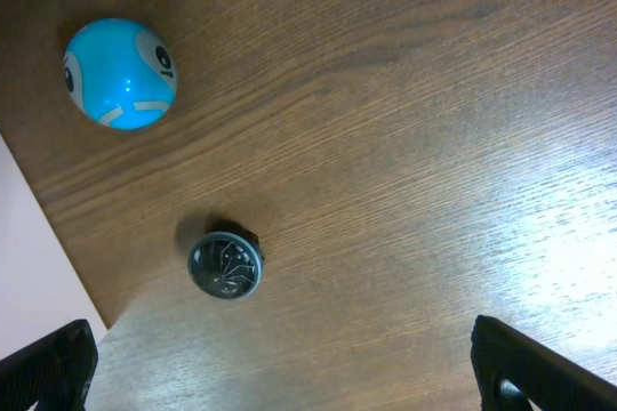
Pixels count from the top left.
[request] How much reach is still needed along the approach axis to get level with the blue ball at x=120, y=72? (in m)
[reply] 0.129
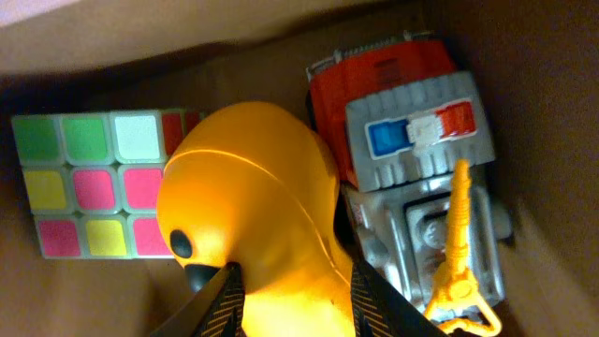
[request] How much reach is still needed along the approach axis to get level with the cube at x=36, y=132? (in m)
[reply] 0.033
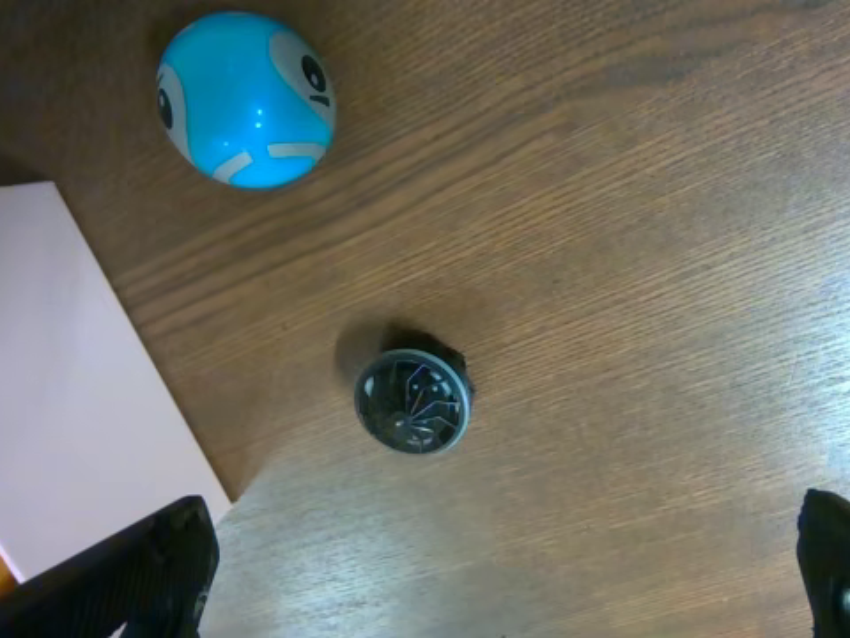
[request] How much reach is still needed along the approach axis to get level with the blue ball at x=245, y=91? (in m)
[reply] 0.128
